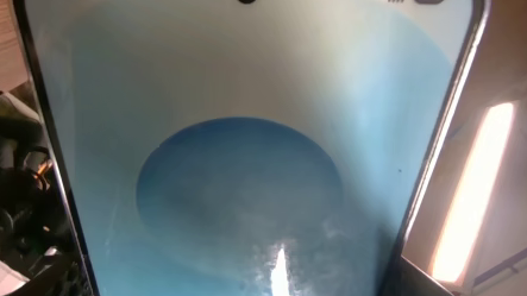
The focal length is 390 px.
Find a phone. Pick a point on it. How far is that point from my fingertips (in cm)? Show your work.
Where the fingertips would meet: pixel (232, 270), depth ≈ 9.5 cm
Phone: pixel (248, 73), depth ≈ 6.4 cm
Ahead = object depth − fingertip depth = 6.4 − 9.5 = -3.1 cm
Right of the fingertips ≈ 0.3 cm
Down from the fingertips ≈ -4.4 cm
Total distance = √(ahead² + right² + down²) = √((-3.1)² + 0.3² + (-4.4)²) = 5.4 cm
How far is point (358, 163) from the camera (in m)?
0.071
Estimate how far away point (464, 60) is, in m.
0.062
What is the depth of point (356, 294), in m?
0.087
